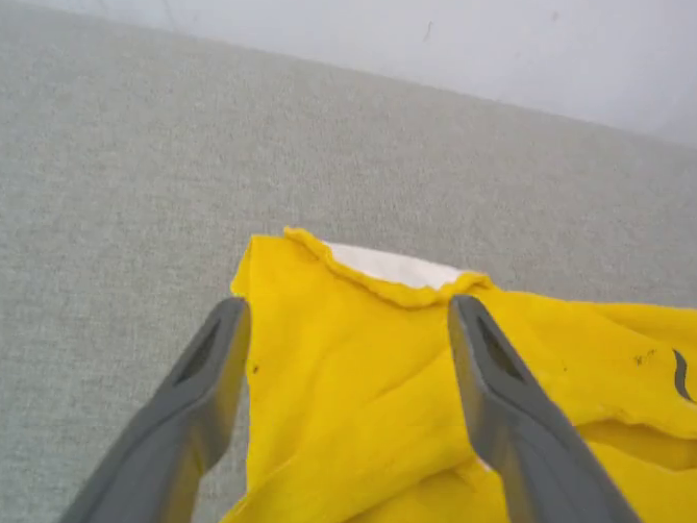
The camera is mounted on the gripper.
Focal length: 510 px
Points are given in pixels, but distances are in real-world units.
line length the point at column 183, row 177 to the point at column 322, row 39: 13.8in
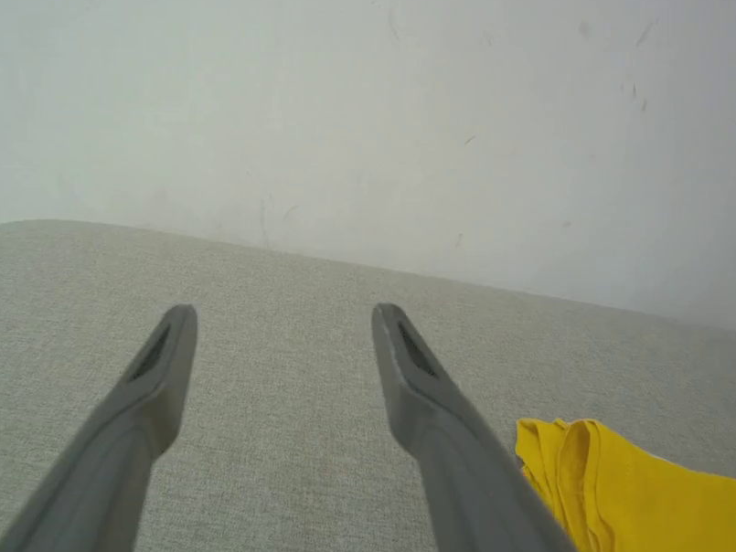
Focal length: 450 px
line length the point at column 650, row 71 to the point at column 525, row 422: 17.9in
